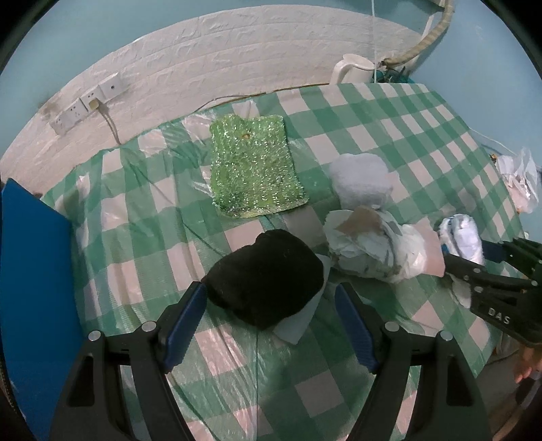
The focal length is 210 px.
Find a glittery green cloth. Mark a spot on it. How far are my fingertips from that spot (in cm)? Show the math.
Where the fingertips would meet: pixel (269, 282), depth ≈ 13.1 cm
Glittery green cloth: pixel (254, 169), depth ≈ 17.5 cm
Ahead = object depth - fingertip depth = 17.5 - 13.1 = 4.4 cm
Right of the fingertips ≈ -1.3 cm
Down from the fingertips ≈ -8.6 cm
Straight-line distance = √(ahead² + right² + down²) = √(4.4² + (-1.3)² + (-8.6)²) = 9.7 cm
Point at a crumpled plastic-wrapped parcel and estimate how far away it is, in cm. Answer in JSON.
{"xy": [372, 247], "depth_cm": 12.6}
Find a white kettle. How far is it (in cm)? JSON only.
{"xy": [352, 67], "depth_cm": 49.4}
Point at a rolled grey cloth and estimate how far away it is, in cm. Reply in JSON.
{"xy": [359, 180], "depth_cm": 14.8}
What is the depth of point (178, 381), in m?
0.11
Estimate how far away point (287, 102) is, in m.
0.21
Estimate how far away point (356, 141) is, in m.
0.21
